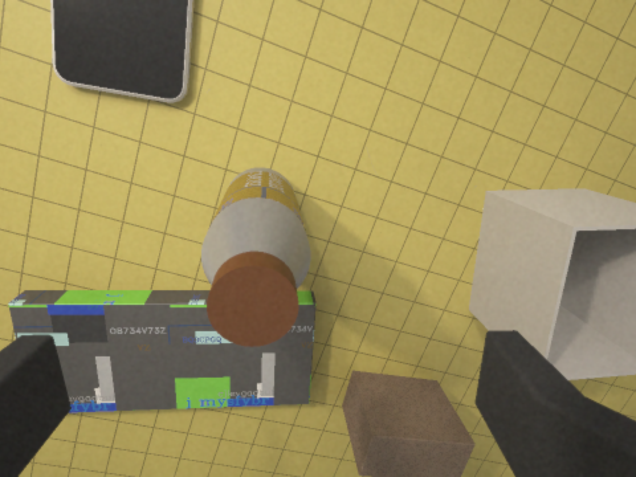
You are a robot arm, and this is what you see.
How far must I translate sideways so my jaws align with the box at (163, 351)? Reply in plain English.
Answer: I need to move sideways to line up with the box at (163, 351), and the move is 9.2 cm left.
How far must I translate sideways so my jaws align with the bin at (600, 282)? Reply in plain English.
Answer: I need to move sideways to line up with the bin at (600, 282), and the move is 21.2 cm right.
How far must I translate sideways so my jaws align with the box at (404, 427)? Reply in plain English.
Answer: I need to move sideways to line up with the box at (404, 427), and the move is 7.3 cm right.
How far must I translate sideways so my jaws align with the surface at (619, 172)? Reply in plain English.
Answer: I need to move sideways to line up with the surface at (619, 172), and the move is 23.6 cm right.
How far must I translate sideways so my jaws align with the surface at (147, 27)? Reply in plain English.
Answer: I need to move sideways to line up with the surface at (147, 27), and the move is 7.9 cm left.
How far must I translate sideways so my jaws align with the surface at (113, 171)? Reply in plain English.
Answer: I need to move sideways to line up with the surface at (113, 171), and the move is 11.4 cm left.
